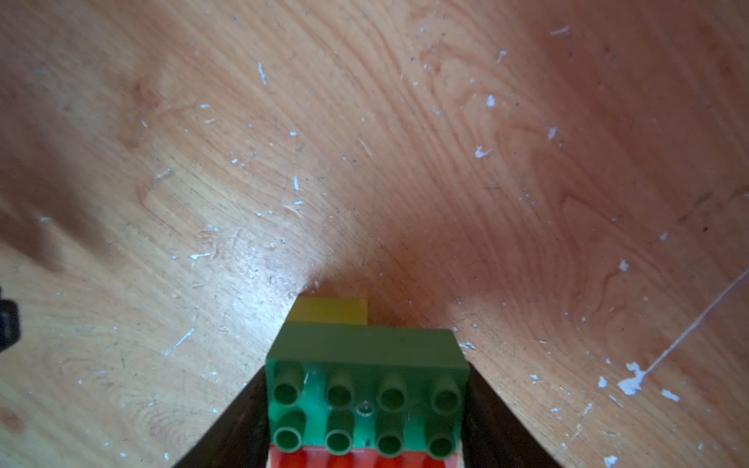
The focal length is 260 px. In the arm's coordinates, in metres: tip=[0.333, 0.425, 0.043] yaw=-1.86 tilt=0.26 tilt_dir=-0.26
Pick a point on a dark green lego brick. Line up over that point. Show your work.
Dark green lego brick: pixel (368, 387)
Spot straight below the gripper: (368, 378)
Gap right in the picture ≈ 0.000 m
Gap up in the picture ≈ 0.010 m (as if seen from straight overhead; perspective puts the point's pixel below the landing spot)
Picture right, in the arm's axes = (cos(yaw), sin(yaw)) = (cos(-1.86), sin(-1.86)) = (-0.285, -0.958)
Picture up, in the arm's axes = (-sin(yaw), cos(yaw)) = (0.958, -0.285)
Move = gap right × picture right + gap up × picture up = 0.000 × (-0.285, -0.958) + 0.010 × (0.958, -0.285) = (0.010, -0.003) m
Target = tip + move = (0.333, 0.425) + (0.010, -0.003) = (0.343, 0.422) m
Distance to move = √(0.010² + (-0.003)²) = 0.010 m
Lined up already (within 0.02 m)? 0.010 < 0.02, so yes
